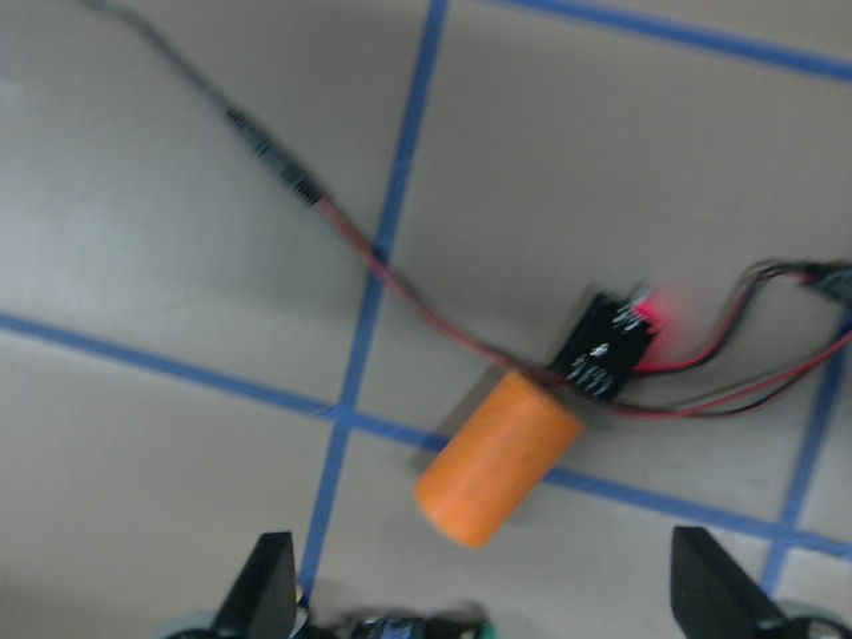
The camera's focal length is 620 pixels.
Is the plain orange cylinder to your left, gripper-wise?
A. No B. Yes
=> A.
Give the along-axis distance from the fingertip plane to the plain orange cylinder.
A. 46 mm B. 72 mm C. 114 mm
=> C.
